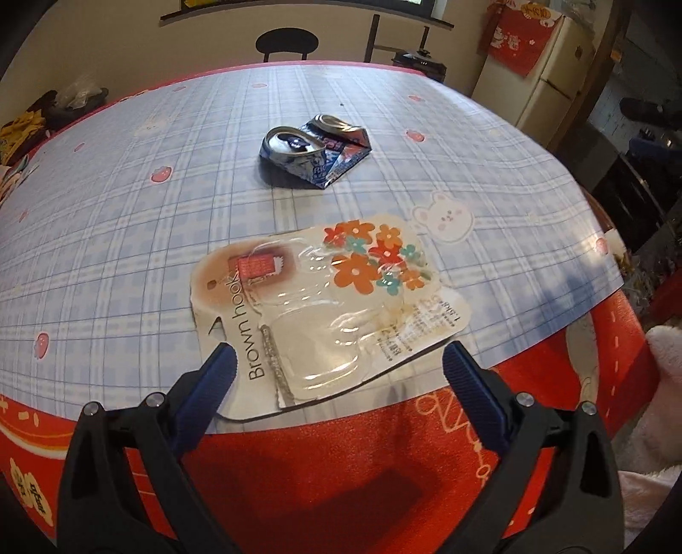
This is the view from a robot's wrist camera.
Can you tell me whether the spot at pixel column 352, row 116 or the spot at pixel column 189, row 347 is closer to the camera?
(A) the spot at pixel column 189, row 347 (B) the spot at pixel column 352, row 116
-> (A)
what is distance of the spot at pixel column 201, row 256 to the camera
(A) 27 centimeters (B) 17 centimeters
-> (B)
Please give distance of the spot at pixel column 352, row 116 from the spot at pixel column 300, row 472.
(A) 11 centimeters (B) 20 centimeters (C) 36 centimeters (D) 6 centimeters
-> (C)
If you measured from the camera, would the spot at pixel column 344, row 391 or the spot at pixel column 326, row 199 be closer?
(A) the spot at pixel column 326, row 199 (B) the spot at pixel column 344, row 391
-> (B)
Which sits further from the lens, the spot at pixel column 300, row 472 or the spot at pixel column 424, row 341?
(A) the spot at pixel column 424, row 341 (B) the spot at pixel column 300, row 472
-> (A)
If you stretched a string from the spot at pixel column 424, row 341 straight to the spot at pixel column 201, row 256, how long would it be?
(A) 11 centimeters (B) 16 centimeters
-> (B)
